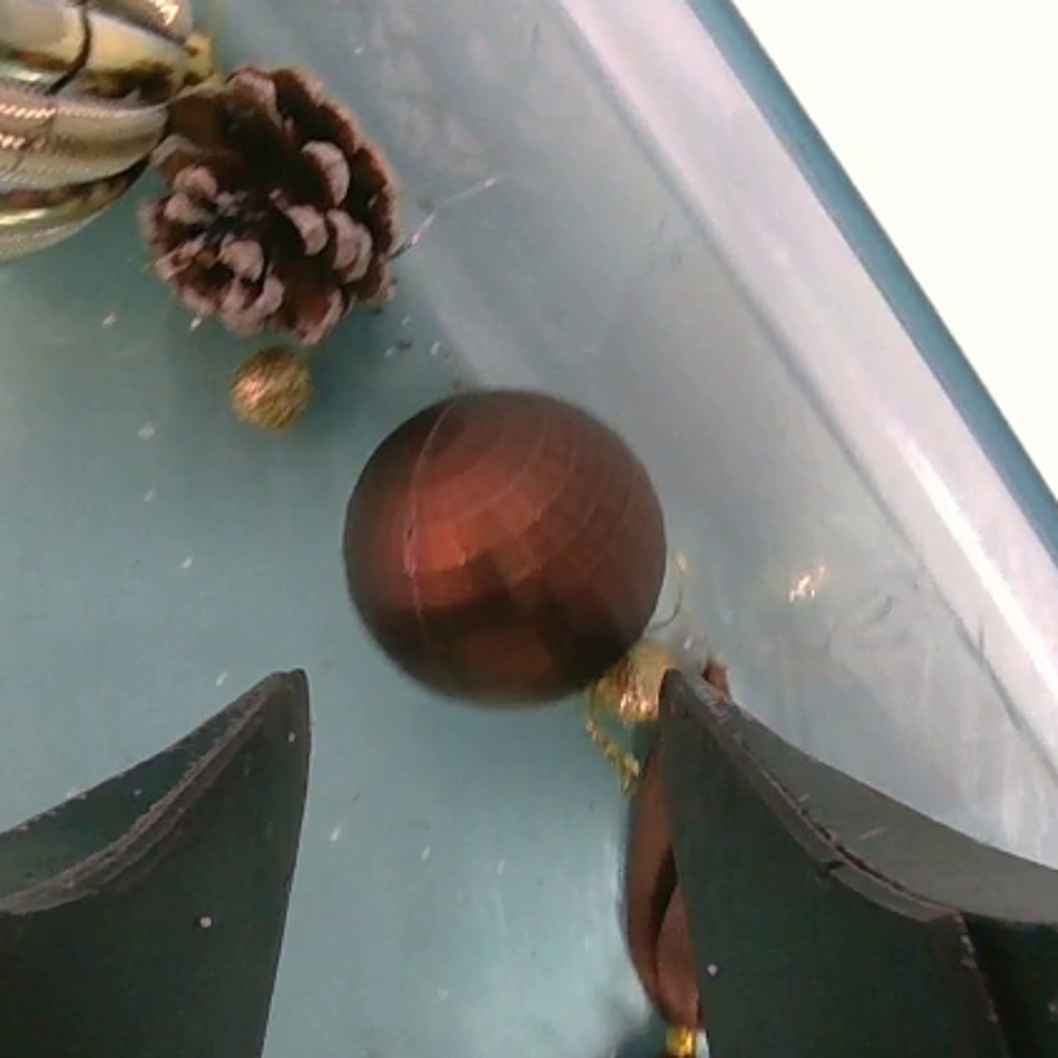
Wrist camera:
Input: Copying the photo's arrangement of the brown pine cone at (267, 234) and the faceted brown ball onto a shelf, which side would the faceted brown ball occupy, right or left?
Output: Right
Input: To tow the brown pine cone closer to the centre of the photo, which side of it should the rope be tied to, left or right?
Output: Right
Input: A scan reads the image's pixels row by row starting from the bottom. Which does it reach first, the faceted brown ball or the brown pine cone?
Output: The faceted brown ball
